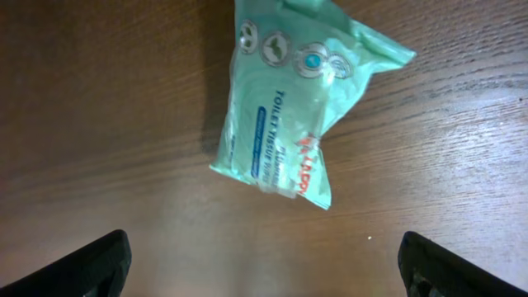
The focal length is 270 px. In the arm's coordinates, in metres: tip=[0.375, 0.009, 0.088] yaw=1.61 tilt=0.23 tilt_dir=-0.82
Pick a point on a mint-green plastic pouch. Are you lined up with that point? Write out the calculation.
Mint-green plastic pouch: pixel (308, 54)
Where the gripper would land: (279, 161)
Offset right in the picture ≈ 0.010 m
Offset up in the picture ≈ 0.055 m
Picture right, in the arm's axes = (cos(yaw), sin(yaw)) = (cos(1.61), sin(1.61)) = (-0.039, 0.999)
Picture up, in the arm's axes = (-sin(yaw), cos(yaw)) = (-0.999, -0.039)
Move = offset right × picture right + offset up × picture up = 0.010 × (-0.039, 0.999) + 0.055 × (-0.999, -0.039) = (-0.055, 0.008) m
New position = tip + move = (0.375, 0.009) + (-0.055, 0.008) = (0.320, 0.017) m
Distance to move = √((-0.055)² + 0.008²) = 0.056 m
Lined up (within 0.02 m)? 0.056 ≥ 0.02, so no
